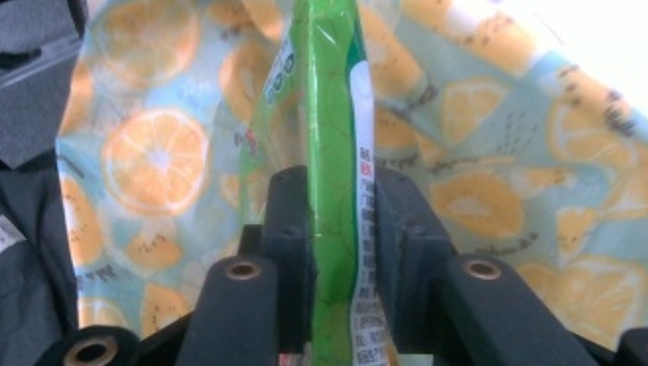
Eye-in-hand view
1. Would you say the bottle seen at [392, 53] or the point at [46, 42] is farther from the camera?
Not in this picture
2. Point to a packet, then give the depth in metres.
[327, 83], 0.085 m
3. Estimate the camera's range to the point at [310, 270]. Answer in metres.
0.081
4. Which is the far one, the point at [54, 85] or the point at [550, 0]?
point at [54, 85]
